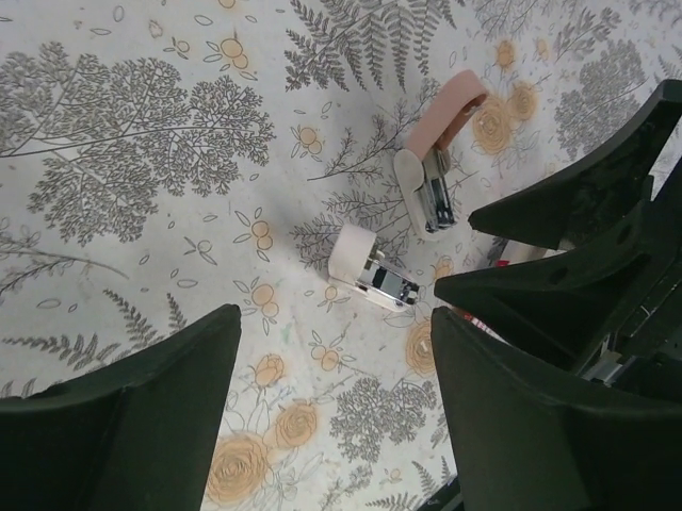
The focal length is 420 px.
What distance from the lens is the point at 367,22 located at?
254mm

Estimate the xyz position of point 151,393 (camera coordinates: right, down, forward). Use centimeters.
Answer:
(-3.9, 2.7, 8.3)

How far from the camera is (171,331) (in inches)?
8.28

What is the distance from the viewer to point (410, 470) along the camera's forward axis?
11.57 inches

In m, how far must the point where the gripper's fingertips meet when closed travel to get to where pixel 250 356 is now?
0.10

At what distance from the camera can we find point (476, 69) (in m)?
0.30

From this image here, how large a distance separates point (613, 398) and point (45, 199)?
0.709 ft

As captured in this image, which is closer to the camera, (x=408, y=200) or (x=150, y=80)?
(x=150, y=80)

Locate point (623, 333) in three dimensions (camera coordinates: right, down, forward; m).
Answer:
(0.107, 0.028, 0.157)

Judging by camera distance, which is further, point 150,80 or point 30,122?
point 150,80

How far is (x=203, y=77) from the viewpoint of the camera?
0.21m

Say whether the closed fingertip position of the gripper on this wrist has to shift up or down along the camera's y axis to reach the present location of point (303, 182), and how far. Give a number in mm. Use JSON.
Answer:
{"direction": "up", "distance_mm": 64}

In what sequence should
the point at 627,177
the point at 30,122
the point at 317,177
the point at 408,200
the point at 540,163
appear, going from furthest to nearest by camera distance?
the point at 540,163 → the point at 408,200 → the point at 317,177 → the point at 627,177 → the point at 30,122

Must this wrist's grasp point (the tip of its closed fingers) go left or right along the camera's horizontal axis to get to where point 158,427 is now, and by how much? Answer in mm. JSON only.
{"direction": "left", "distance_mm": 35}

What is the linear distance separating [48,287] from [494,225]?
0.24 meters

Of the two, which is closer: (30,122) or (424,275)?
(30,122)

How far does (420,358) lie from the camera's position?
29.1 cm

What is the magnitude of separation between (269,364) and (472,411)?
0.15 metres

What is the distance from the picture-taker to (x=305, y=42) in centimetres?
23.5

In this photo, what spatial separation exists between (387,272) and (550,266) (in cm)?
9.6

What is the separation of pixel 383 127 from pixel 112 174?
0.518ft

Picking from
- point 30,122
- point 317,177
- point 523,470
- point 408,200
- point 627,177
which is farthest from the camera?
point 408,200

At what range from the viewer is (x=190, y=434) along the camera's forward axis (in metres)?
0.10

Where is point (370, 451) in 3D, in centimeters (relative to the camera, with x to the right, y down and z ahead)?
(1.8, 12.8, 27.6)

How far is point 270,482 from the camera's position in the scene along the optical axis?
24.2 cm

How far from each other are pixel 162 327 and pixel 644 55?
0.50 metres

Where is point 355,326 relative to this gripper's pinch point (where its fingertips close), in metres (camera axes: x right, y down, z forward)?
(0.011, 0.023, 0.115)
